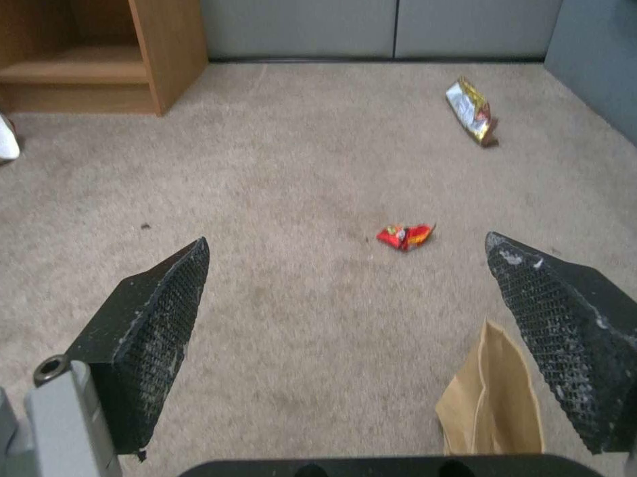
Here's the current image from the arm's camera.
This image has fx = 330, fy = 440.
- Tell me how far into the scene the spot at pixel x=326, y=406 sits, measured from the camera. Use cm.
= 31.1
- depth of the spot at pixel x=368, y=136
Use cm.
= 63.4
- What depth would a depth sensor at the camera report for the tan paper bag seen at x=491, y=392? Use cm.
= 26.8
